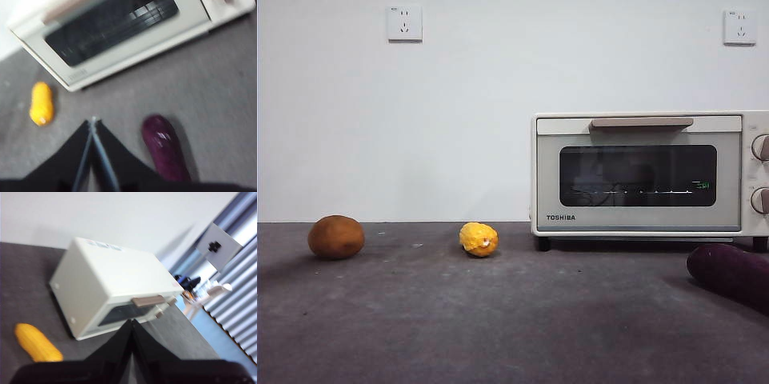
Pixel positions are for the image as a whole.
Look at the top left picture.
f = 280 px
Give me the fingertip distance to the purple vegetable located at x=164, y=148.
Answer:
0.231 meters.
